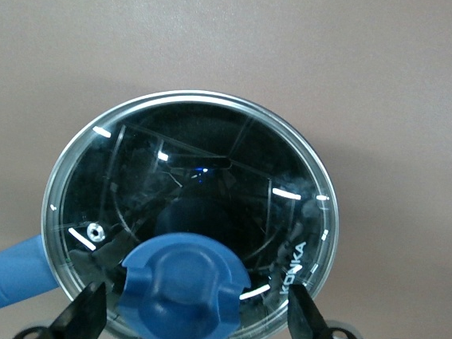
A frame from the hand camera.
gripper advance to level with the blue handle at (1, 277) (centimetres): 2.5
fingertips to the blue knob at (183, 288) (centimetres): 2.1
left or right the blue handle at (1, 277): left
